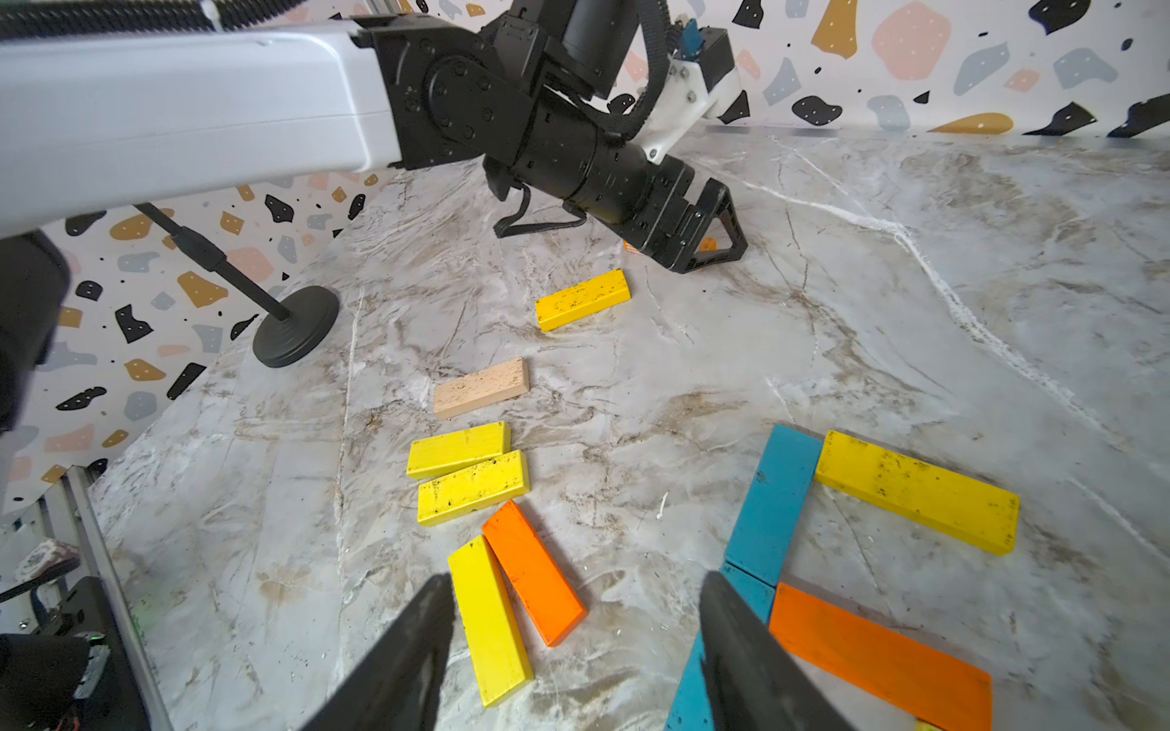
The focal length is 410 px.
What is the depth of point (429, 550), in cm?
31.5
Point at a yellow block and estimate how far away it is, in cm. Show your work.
Pixel: (920, 491)
Endpoints: (909, 519), (930, 465)
Span in the image = √((930 - 909)² + (519 - 465)²) = 58 px
Actual span ≈ 3.1 cm
Distance from the camera = focal length · actual span / span in the image = 410 · 3.1 / 58 = 21.9 cm
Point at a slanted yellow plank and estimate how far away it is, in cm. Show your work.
Pixel: (493, 480)
Endpoints: (418, 507), (526, 470)
Span in the image = √((526 - 418)² + (507 - 470)²) = 114 px
Actual span ≈ 9.1 cm
Distance from the camera = focal length · actual span / span in the image = 410 · 9.1 / 114 = 32.7 cm
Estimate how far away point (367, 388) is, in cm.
43.4
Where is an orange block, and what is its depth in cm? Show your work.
Pixel: (546, 595)
Endpoints: (493, 514), (569, 632)
Span in the image = √((569 - 493)² + (632 - 514)²) = 140 px
Actual span ≈ 8.9 cm
Distance from the camera = focal length · actual span / span in the image = 410 · 8.9 / 140 = 26.1 cm
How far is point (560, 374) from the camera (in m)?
0.365
